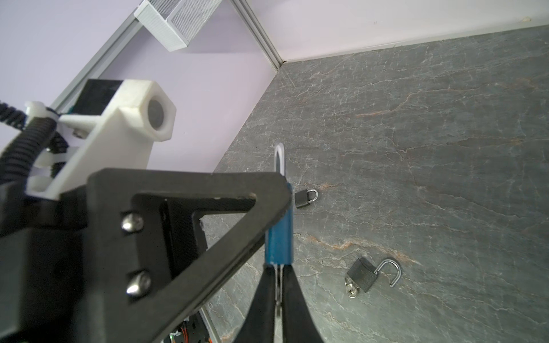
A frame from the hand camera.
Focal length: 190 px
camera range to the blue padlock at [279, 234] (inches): 3
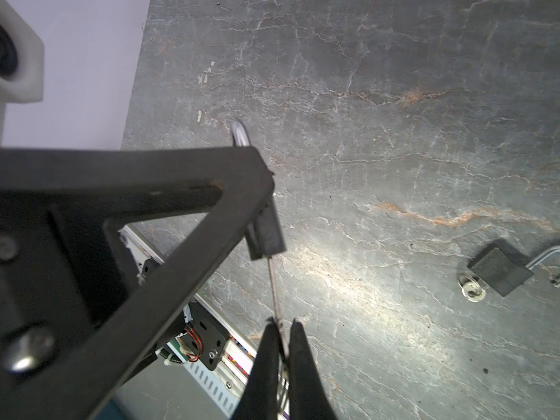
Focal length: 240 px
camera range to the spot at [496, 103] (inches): 8
